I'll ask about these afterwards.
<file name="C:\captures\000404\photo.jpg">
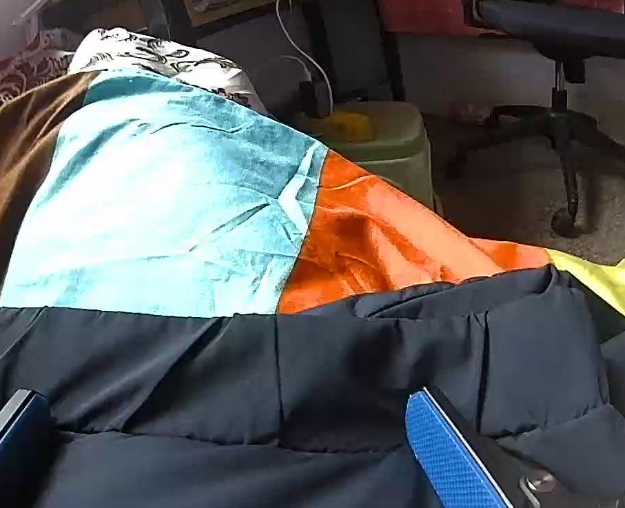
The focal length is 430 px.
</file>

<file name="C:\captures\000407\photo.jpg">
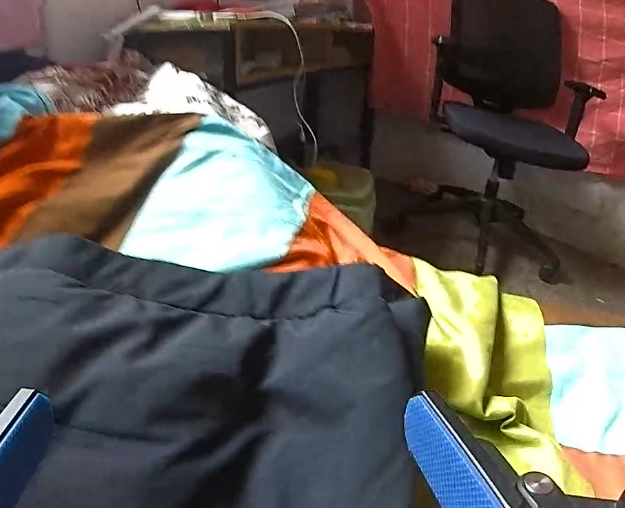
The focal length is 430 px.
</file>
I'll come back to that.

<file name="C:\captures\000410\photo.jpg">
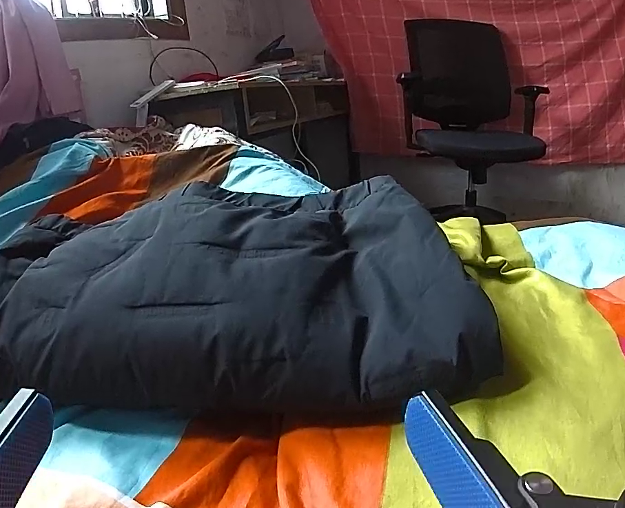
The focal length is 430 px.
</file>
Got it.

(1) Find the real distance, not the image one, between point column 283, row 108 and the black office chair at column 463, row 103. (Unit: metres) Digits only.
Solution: 0.838
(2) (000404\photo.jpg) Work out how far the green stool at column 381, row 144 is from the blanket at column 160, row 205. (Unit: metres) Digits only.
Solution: 0.532
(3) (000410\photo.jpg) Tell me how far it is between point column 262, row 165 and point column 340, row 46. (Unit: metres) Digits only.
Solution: 1.398
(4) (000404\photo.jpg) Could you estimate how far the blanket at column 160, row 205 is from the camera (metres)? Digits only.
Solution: 0.224
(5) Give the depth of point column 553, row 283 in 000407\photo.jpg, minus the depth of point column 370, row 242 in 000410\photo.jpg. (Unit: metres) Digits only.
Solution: 1.008
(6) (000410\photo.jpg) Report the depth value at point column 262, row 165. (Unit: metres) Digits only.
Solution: 0.785
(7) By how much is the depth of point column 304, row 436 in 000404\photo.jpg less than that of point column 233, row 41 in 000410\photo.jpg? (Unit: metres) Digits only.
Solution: 1.552
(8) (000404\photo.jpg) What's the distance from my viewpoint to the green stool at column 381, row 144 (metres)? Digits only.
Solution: 0.691
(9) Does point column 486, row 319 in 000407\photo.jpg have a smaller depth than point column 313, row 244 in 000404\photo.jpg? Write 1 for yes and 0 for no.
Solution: 0
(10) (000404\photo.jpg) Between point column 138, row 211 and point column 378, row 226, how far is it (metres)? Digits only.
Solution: 0.142
